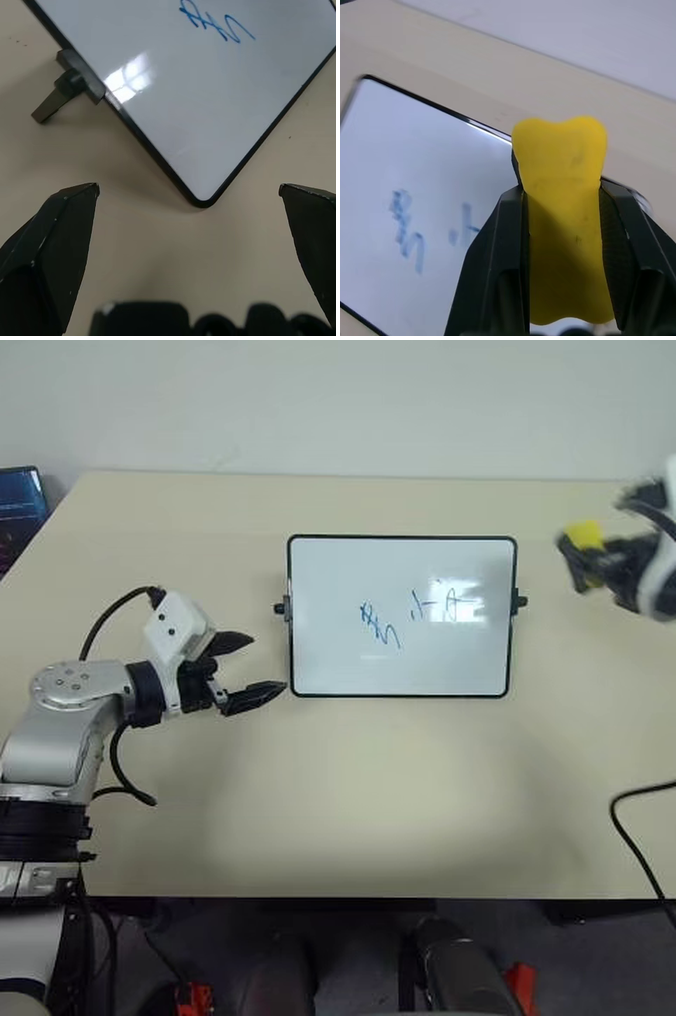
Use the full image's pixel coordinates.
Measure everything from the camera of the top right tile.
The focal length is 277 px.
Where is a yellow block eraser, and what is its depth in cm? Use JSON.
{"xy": [564, 216], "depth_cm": 8.8}
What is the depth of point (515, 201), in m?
0.08
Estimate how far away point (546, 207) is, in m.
0.09
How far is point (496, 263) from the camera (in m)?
0.06
